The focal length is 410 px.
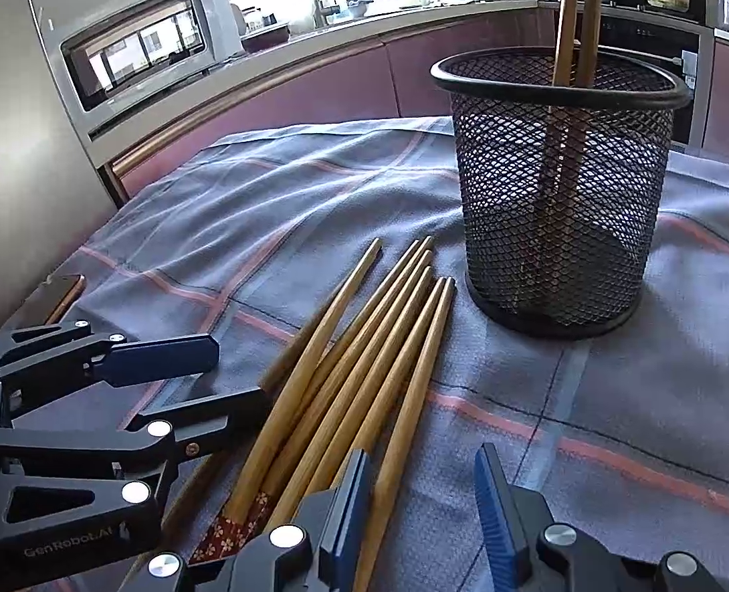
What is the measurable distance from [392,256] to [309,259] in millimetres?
45

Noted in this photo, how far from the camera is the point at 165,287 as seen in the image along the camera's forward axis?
240mm

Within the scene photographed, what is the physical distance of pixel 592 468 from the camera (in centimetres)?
10.2

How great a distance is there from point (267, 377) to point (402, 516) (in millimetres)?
77

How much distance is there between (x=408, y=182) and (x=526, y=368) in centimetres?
15.5

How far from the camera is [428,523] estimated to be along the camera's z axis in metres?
0.106

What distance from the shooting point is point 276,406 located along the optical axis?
14.2 cm

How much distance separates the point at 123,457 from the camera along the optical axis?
9.2 cm

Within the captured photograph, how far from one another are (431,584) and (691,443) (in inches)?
3.77

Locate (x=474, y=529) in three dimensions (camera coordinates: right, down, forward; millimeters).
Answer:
(30, 66, 100)

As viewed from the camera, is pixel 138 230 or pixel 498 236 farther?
pixel 138 230

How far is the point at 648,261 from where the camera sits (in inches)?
6.38

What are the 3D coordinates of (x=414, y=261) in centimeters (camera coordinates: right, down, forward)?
(2.4, -1.6, 19.3)

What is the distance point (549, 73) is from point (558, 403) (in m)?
0.136

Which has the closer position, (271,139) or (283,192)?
(283,192)

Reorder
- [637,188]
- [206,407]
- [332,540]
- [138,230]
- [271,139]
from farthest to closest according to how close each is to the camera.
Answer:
[271,139]
[138,230]
[206,407]
[637,188]
[332,540]

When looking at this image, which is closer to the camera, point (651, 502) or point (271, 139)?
point (651, 502)

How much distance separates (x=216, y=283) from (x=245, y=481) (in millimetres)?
130

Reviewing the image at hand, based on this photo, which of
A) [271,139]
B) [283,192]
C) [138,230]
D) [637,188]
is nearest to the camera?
[637,188]

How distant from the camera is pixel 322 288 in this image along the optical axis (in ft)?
0.650

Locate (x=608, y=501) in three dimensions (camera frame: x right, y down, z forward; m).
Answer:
(0.070, 0.058, 0.093)

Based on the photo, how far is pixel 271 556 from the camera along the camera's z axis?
6.5 cm

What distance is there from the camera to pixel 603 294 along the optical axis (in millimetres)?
132
